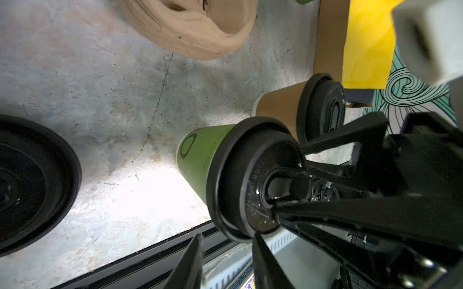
(1) If you traced a finger across the picture starting from its left side, would it hit the green cup at (200, 160) after the brown cup at (280, 105)? Format: JSON
Solution: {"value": "no"}
(2) To grab the brown cup at (280, 105) from the side while staying clear of the green cup at (200, 160), approach from its right or left side, camera's view? Format: JSON
Solution: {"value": "right"}
